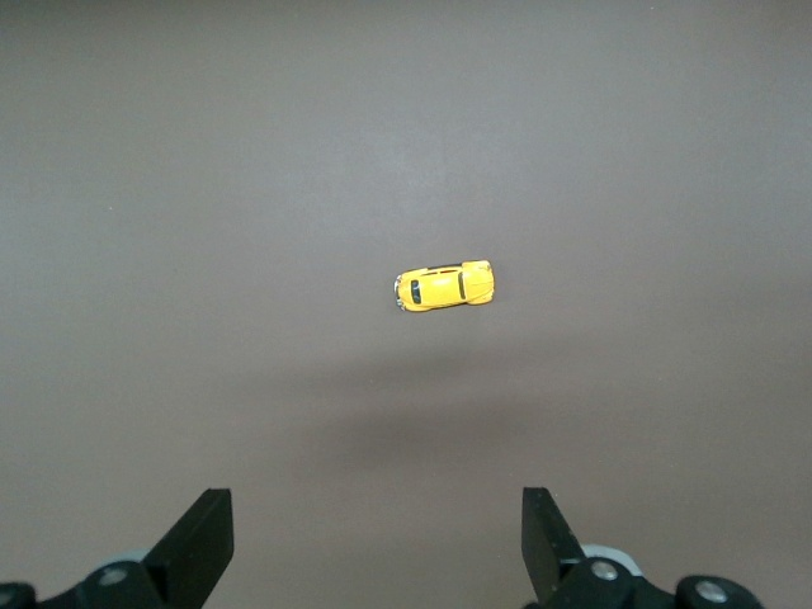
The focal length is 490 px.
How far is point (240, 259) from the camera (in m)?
0.558
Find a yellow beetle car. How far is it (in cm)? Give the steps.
Location: (426, 288)
Endpoints: (395, 292), (493, 280)
Apparent size = √((493 - 395)² + (292 - 280)²) = 99 px
Physical size ≈ 10.9 cm
Distance = focal length × physical size / apparent size = 490 × 10.9 / 99 = 53.9 cm
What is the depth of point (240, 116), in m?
0.539
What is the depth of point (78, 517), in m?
0.597
